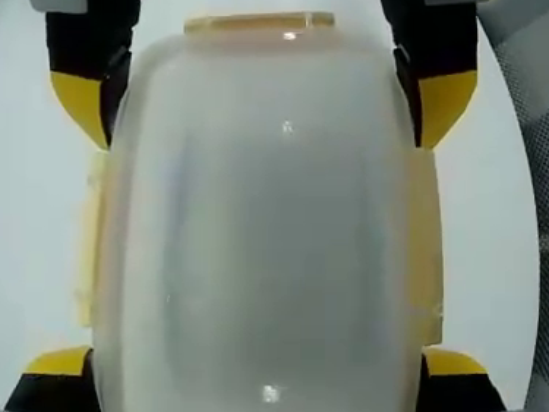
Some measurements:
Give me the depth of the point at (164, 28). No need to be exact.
20 cm
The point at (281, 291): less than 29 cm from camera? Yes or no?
Yes
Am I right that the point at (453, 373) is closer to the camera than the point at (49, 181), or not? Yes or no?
Yes
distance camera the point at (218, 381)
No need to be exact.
13 cm
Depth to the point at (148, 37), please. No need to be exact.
20 cm
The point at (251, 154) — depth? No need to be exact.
15 cm
